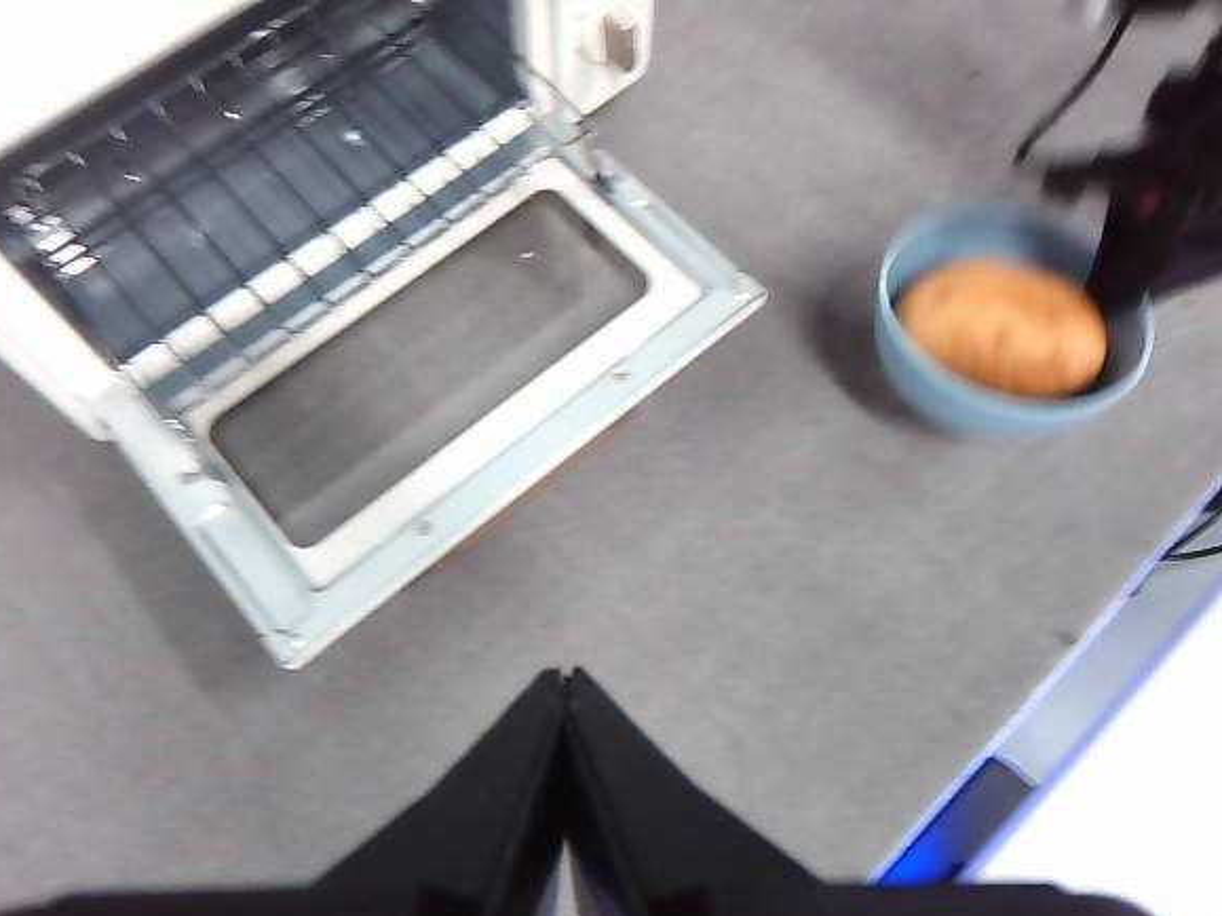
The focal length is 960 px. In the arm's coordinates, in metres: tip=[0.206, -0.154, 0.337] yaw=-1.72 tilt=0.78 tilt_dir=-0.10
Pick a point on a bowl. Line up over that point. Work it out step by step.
Bowl: pixel (929, 383)
Going straight down, the gripper lands at: (605, 883)
Gap right in the image ≈ 0.159 m
Gap up in the image ≈ 0.216 m
Image right, in the arm's axes = (cos(yaw), sin(yaw)) = (cos(-1.72), sin(-1.72)) = (-0.149, -0.989)
Image up, in the arm's axes = (-sin(yaw), cos(yaw)) = (0.989, -0.149)
Move = gap right · image right + gap up · image up = 0.159 · (-0.149, -0.989) + 0.216 · (0.989, -0.149) = (0.190, -0.189) m
New position = tip + move = (0.206, -0.154) + (0.190, -0.189) = (0.396, -0.343) m
Distance to move = √(0.190² + (-0.189)²) = 0.268 m
Already lined up (within 0.02 m)? 0.268 ≥ 0.02, so no
